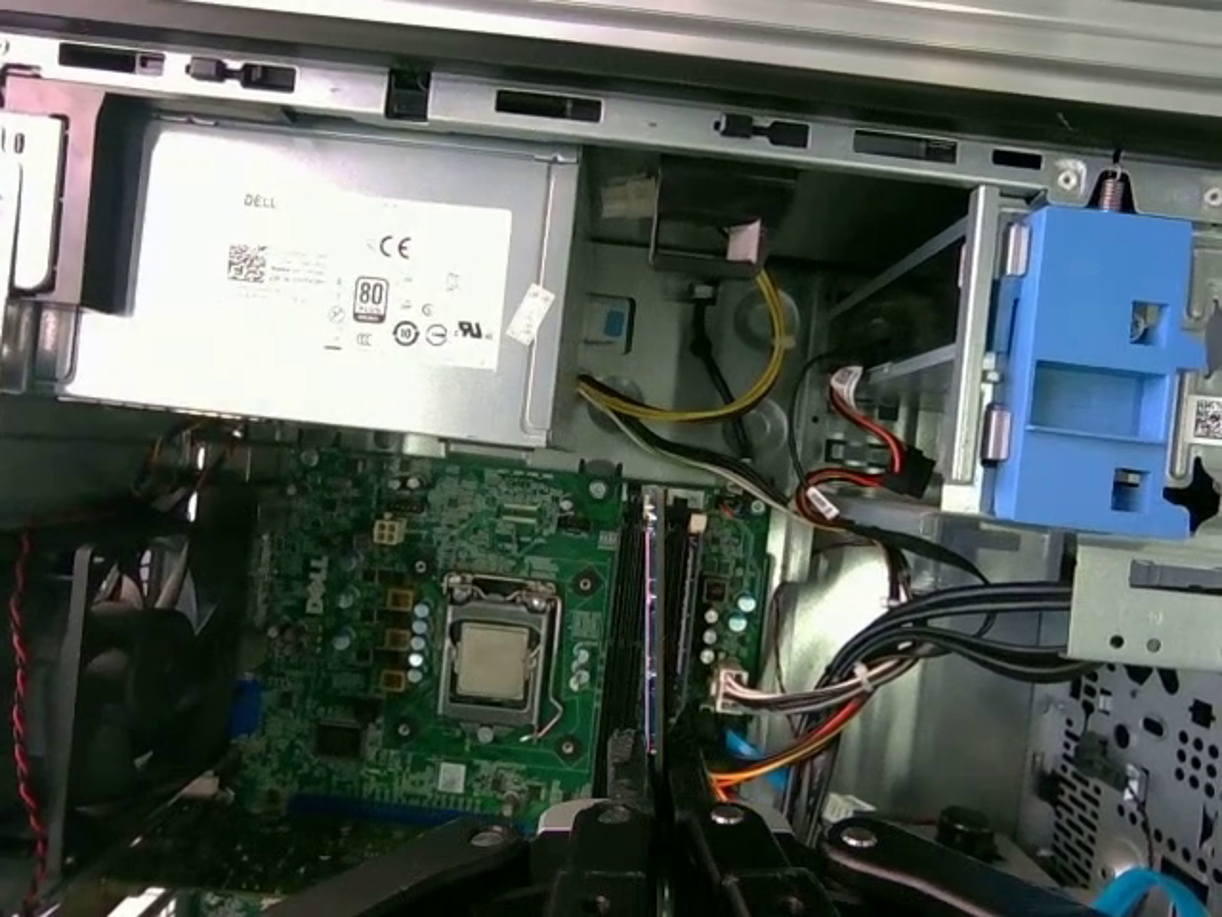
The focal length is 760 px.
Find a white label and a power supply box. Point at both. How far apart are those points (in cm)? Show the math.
White label: pixel (531, 310), depth: about 20.1 cm
Power supply box: pixel (340, 277), depth: about 20.1 cm
Gap across the image: about 5.2 cm
Depth gap = 20.1 - 20.1 = 0.0 cm
Straight-line distance = sqrt(gap across the image^2 + depth gap^2) = sqrt(5.2^2 + 0.0^2) = 5.2 cm
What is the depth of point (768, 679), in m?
0.35
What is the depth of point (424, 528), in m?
0.34
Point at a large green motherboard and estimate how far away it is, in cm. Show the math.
Location: (434, 593)
Opposite edges: (409, 818), (451, 460)
Apparent size = sqrt((451 - 409)^2 + (818 - 460)^2) = 360 px
Physical size: about 16.4 cm
Distance = focal length * physical size / apparent size = 760 * 16.4 / 360 = 34.6 cm
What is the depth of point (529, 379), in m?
0.20
